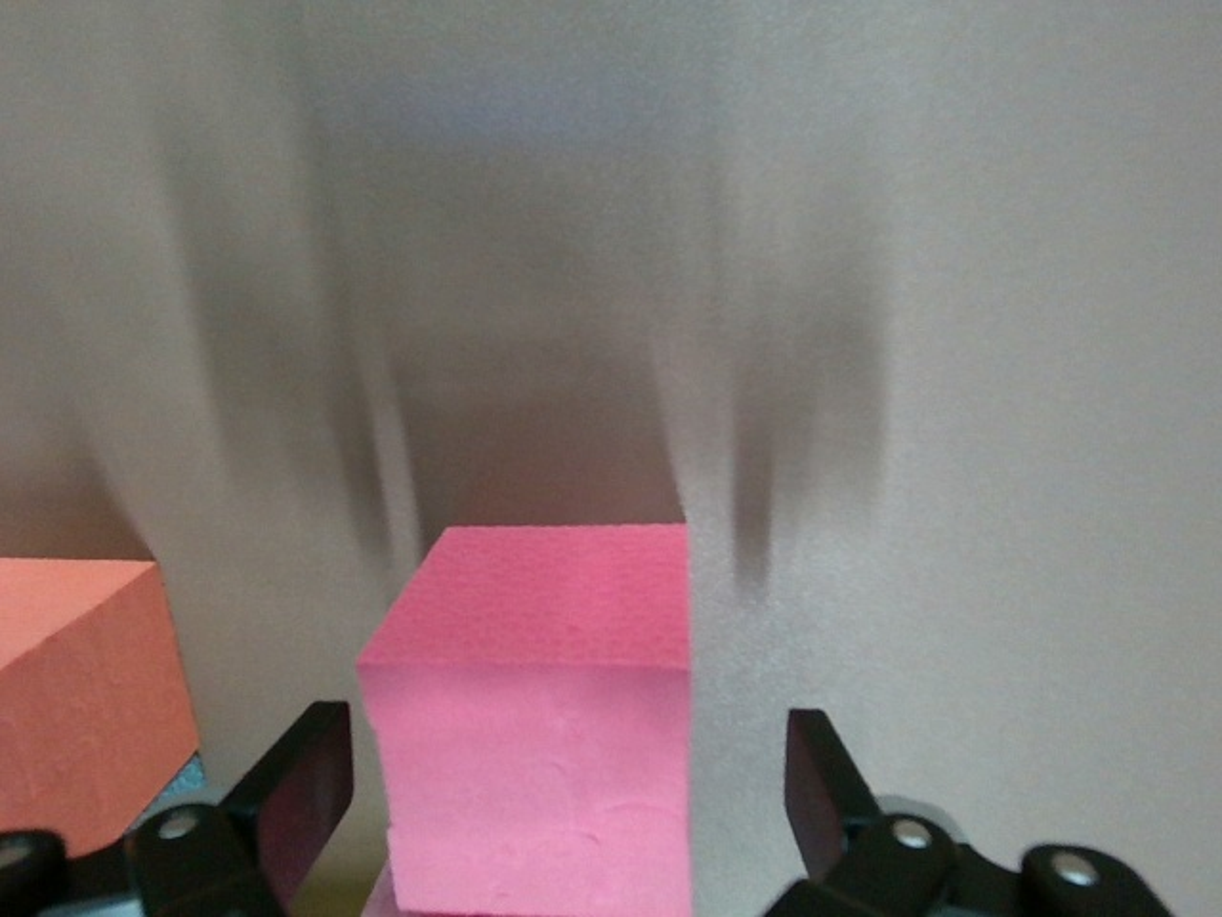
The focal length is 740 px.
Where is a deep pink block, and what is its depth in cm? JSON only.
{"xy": [524, 669], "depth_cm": 12.7}
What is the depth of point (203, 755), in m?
0.22
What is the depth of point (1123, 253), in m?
0.15
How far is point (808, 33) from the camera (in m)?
0.14
